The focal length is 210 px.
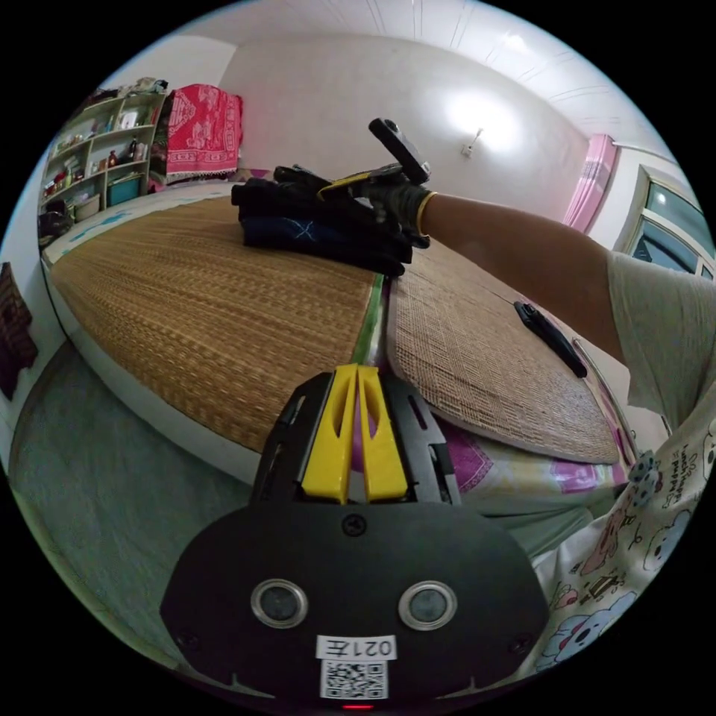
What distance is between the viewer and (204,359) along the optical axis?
6.68 inches

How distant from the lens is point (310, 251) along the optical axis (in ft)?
1.319

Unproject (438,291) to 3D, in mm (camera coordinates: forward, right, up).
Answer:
(545, 217, 201)

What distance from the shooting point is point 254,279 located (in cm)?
28.6

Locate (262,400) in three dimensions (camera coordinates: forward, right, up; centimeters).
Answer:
(16.9, -8.6, -3.2)

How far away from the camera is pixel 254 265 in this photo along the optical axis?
0.314 meters

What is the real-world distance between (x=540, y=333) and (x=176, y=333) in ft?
3.287

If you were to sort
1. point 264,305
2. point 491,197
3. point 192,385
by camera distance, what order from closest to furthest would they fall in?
1. point 192,385
2. point 264,305
3. point 491,197

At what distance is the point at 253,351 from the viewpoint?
195mm

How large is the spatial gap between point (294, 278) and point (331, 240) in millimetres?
149

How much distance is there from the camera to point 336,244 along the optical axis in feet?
1.338

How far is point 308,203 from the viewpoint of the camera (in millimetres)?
343

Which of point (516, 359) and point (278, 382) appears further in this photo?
point (516, 359)

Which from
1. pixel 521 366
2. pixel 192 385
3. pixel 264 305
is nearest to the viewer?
pixel 192 385

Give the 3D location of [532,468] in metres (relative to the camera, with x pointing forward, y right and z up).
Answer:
(0.221, 0.249, -0.151)

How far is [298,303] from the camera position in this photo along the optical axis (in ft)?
0.904

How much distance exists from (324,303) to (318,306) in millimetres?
13

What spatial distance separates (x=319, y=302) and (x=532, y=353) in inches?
24.08

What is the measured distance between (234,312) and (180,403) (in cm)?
12.3

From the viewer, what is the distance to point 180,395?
156 millimetres

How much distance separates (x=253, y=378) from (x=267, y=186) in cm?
39.9

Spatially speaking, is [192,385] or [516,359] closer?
[192,385]

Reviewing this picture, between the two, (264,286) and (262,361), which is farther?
(264,286)
